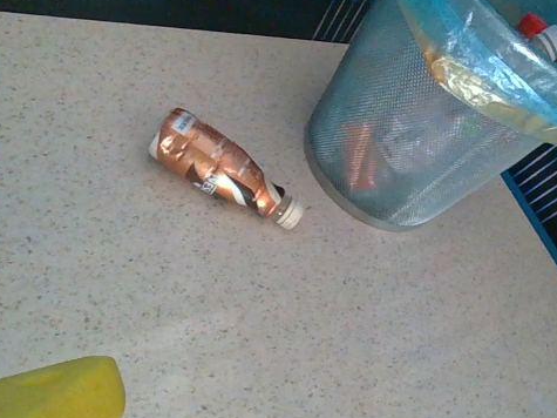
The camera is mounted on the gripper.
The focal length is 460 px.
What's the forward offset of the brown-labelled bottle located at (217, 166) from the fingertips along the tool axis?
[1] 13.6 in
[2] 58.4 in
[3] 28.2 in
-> 1
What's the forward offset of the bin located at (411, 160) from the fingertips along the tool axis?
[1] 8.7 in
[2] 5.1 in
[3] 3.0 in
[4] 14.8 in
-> 4
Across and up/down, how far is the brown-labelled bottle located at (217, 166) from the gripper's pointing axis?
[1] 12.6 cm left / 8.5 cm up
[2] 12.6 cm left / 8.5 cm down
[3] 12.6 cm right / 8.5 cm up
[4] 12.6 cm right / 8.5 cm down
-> 2
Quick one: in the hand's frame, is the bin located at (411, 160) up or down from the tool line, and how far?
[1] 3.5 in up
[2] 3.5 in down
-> 2
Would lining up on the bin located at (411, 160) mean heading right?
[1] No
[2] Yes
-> 2
